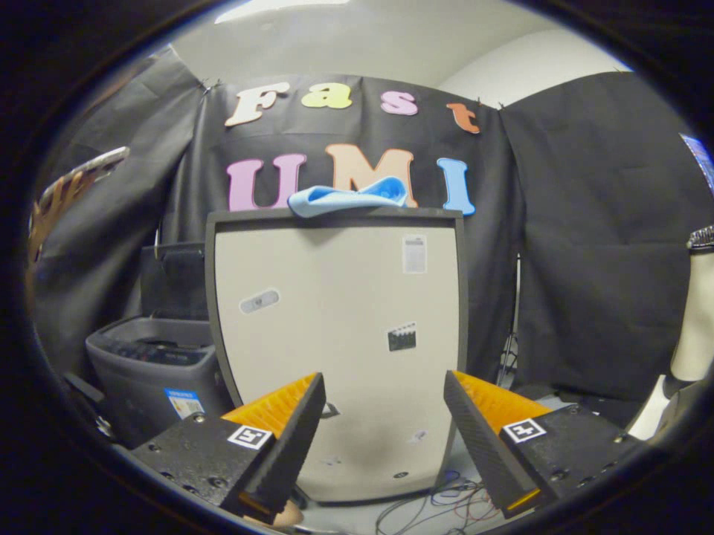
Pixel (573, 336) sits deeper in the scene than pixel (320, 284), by 50 centimeters.
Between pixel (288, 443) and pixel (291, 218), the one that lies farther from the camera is pixel (291, 218).
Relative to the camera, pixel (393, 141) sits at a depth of 86 centimeters.
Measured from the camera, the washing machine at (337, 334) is 32 centimeters away.
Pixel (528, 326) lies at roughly 101 centimeters from the camera.
